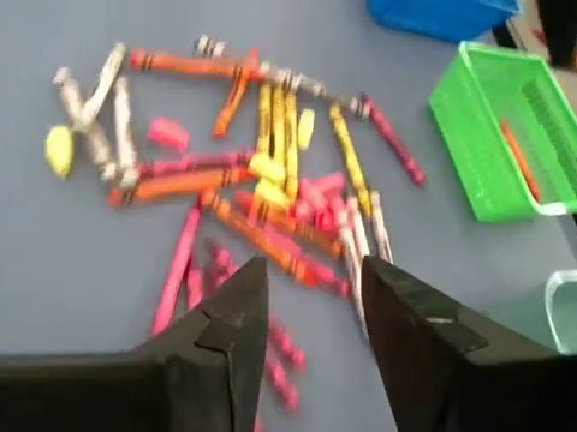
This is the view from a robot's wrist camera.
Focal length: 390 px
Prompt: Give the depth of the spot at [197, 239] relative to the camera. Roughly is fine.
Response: 9 inches

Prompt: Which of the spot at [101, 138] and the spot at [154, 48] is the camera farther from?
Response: the spot at [154, 48]

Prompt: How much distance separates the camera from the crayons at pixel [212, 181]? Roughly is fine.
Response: 10 inches

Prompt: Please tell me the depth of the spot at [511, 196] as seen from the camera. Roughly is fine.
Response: 12 inches

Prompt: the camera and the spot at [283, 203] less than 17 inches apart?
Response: yes

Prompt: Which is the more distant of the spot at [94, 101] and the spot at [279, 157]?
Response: the spot at [279, 157]

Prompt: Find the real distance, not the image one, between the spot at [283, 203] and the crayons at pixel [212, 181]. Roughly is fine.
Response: 2 inches

